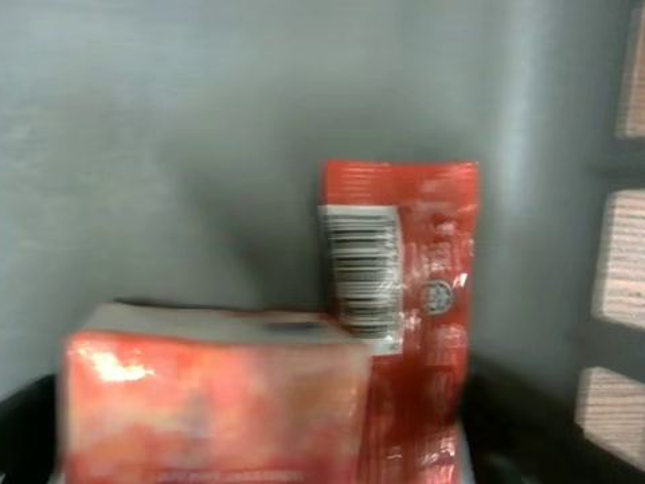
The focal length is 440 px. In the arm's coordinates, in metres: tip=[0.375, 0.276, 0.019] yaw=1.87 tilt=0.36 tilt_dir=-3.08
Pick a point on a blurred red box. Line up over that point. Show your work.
Blurred red box: pixel (217, 395)
Spot straight below the gripper: (259, 397)
Gap right in the image: about -0.008 m
Gap up in the image: about 0.010 m
Image right, in the arm's axes = (cos(yaw), sin(yaw)) = (cos(1.87), sin(1.87)) = (-0.295, 0.956)
Image up, in the arm's axes = (-sin(yaw), cos(yaw)) = (-0.956, -0.295)
Move = gap right * image right + gap up * image up = -0.008 * (-0.295, 0.956) + 0.010 * (-0.956, -0.295) = (-0.007, -0.011) m
Target = tip + move = (0.375, 0.276) + (-0.007, -0.011) = (0.368, 0.265) m
Distance to move = sqrt((-0.007)^2 + (-0.011)^2) = 0.013 m
Lined up already (within 0.02 m)? 0.013 < 0.02, so yes
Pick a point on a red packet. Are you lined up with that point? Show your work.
Red packet: pixel (405, 256)
Spot straight below the gripper: (259, 397)
Gap right in the image: about 0.029 m
Gap up in the image: about 0.032 m
Image right, in the arm's axes = (cos(yaw), sin(yaw)) = (cos(1.87), sin(1.87)) = (-0.295, 0.956)
Image up, in the arm's axes = (-sin(yaw), cos(yaw)) = (-0.956, -0.295)
Move = gap right * image right + gap up * image up = 0.029 * (-0.295, 0.956) + 0.032 * (-0.956, -0.295) = (-0.039, 0.018) m
Target = tip + move = (0.375, 0.276) + (-0.039, 0.018) = (0.336, 0.294) m
Distance to move = sqrt((-0.039)^2 + 0.018^2) = 0.043 m
Lined up (within 0.02 m)? 0.043 >= 0.02, so no
